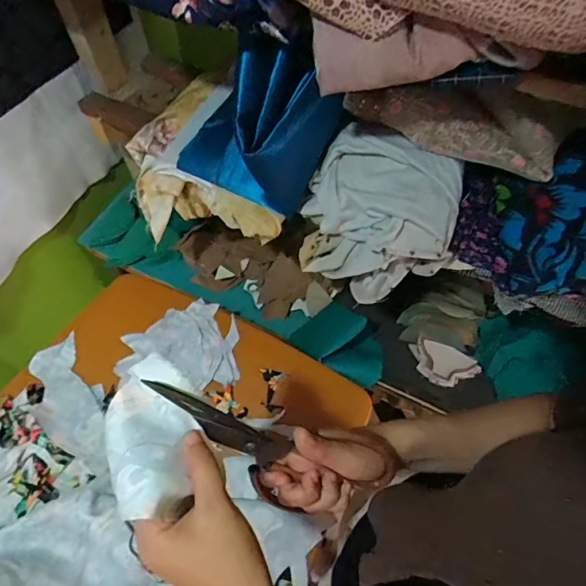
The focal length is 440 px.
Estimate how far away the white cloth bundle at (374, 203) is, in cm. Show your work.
Opposite edges: (358, 124), (358, 303)
True size ≈ 23.6 cm
Size in the image = 303 - 124 = 179 px
Depth = focal length · true size / size in the image = 440 · 23.6 / 179 = 58.0 cm
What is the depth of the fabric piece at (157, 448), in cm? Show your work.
Opposite edges: (156, 354), (166, 520)
True size ≈ 11.1 cm
Size in the image = √((166 - 156)² + (520 - 354)²) = 166 px
Depth = focal length · true size / size in the image = 440 · 11.1 / 166 = 29.4 cm
